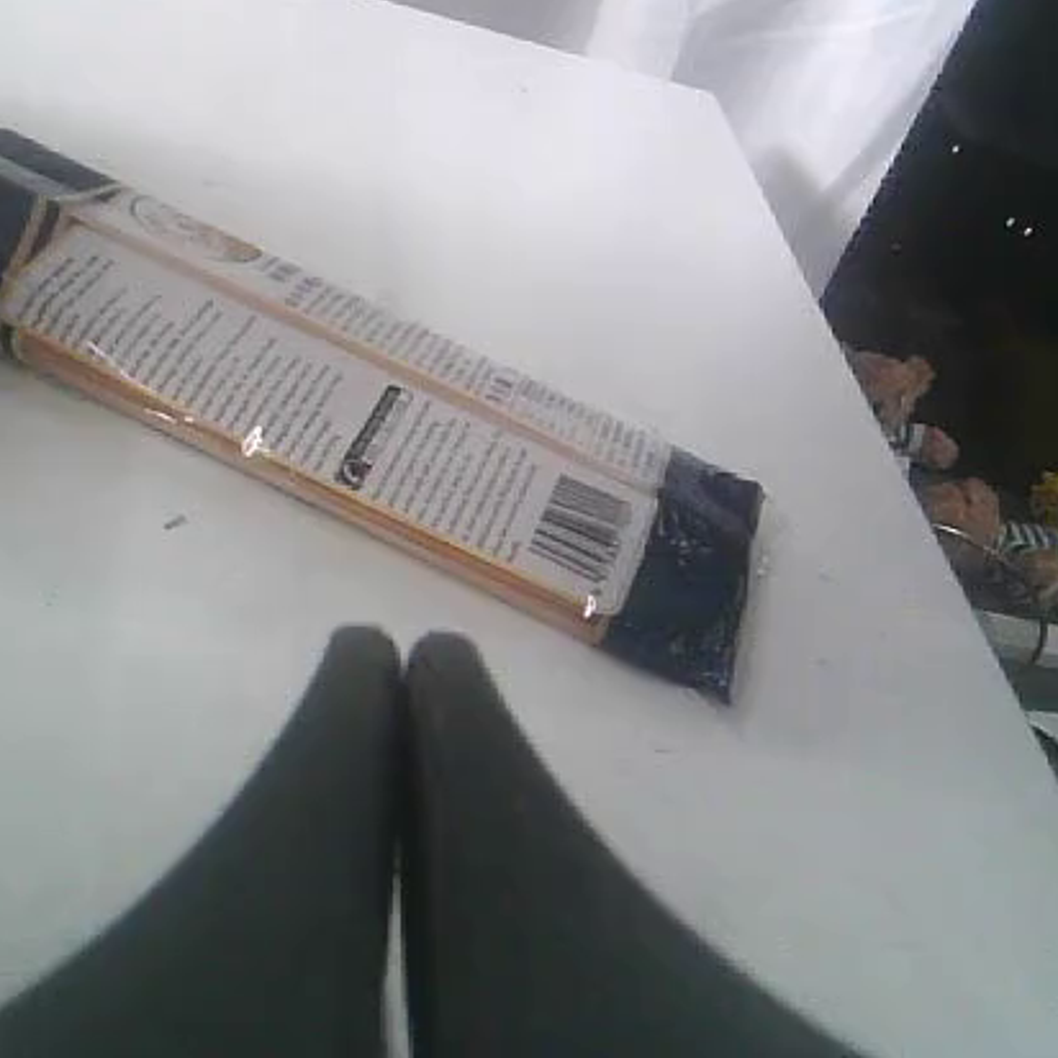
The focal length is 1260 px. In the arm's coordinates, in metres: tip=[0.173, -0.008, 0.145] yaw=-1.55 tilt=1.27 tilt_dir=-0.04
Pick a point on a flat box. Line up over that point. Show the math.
Flat box: pixel (329, 404)
Spot straight below the gripper: below the picture
Gap right in the picture ≈ 0.010 m
Gap up in the picture ≈ 0.217 m
Picture right, in the arm's axes = (cos(yaw), sin(yaw)) = (cos(-1.55), sin(-1.55)) = (0.021, -1.000)
Picture up, in the arm's axes = (-sin(yaw), cos(yaw)) = (1.000, 0.021)
Move = gap right × picture right + gap up × picture up = 0.010 × (0.021, -1.000) + 0.217 × (1.000, 0.021) = (0.217, -0.005) m
Goal = tip + move = (0.173, -0.008) + (0.217, -0.005) = (0.390, -0.013) m
Distance to move = √(0.217² + (-0.005)²) = 0.217 m
Lined up before moving (within 0.02 m)? 0.217 ≥ 0.02, so no
